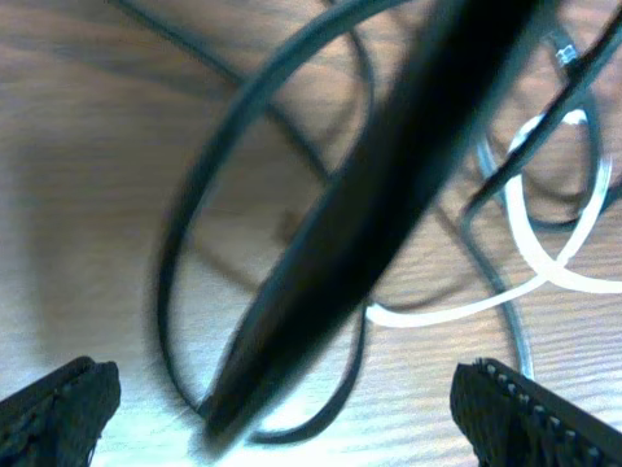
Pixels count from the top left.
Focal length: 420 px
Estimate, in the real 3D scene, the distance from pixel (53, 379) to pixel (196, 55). I get 11.9 cm.
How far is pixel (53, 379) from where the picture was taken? Somewhere near 7.5 cm.
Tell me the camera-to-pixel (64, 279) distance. The camera is 13.7 cm from pixel (64, 279).
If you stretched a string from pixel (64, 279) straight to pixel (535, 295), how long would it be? Just about 19.5 cm.
